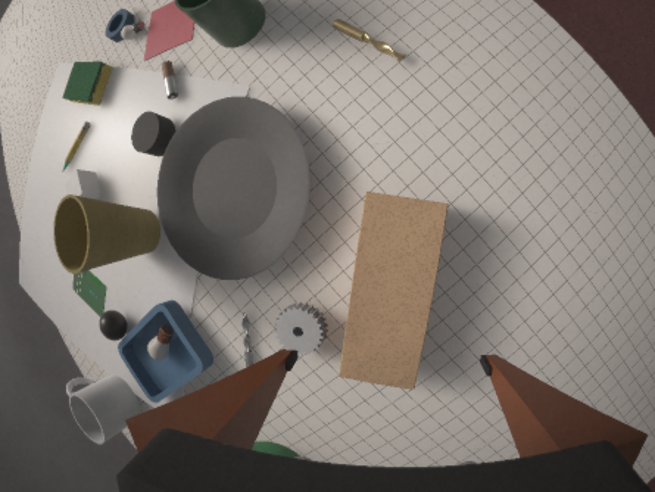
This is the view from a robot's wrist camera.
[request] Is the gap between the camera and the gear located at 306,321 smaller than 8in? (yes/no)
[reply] No
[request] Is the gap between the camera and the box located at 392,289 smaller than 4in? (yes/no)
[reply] No
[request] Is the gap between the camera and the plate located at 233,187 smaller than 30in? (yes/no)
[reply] Yes
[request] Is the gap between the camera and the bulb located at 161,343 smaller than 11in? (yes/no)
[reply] No
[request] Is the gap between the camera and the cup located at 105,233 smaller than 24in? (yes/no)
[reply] Yes
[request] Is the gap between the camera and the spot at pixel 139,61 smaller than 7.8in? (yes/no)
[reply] No
